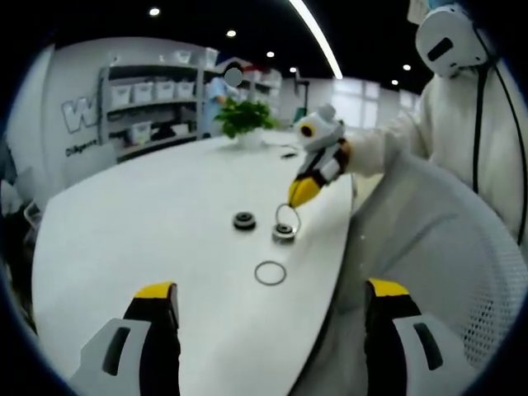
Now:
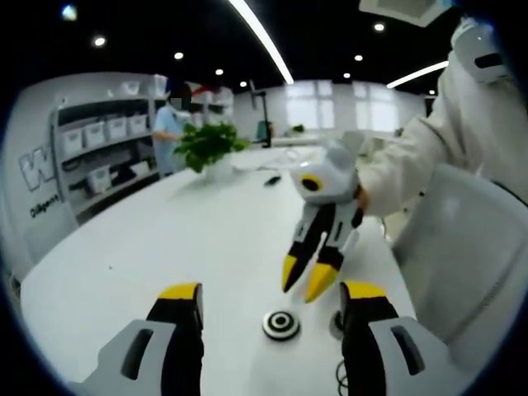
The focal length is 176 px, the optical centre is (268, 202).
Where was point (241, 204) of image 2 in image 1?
[256, 165]
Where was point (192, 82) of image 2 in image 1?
[242, 59]
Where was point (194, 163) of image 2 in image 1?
[229, 131]
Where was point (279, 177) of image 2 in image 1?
[295, 154]
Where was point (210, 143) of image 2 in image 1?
[245, 116]
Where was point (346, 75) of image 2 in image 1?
[394, 82]
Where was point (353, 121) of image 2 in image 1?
hidden
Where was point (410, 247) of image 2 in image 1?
[365, 214]
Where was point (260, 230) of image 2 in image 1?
[261, 180]
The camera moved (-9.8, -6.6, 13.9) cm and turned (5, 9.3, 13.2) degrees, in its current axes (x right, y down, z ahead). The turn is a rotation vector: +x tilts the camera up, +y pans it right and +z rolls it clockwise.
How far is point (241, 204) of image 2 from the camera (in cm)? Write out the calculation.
Match in image 1: (256, 165)
Lens distortion: small
With the camera's turn undone = (256, 165) rotated by (-5, -9.3, -13.2) degrees = (221, 187)
Shift in x = 221 - 241 = -20 px
Pixels from centre = 221 - 268 = -47 px
Depth = (focal length × move right - pixels from centre × move ahead) / shift = (176 × (-9.8) - (-47) × 13.9) / (-20) = (-1724.8 - (-653.3)) / (-20) = -1071.5 / (-20) = 53.6 cm
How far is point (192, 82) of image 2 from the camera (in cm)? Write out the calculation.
Match in image 1: (242, 59)
Lens distortion: too large to triangulate
Depth ≈ 310.7 cm
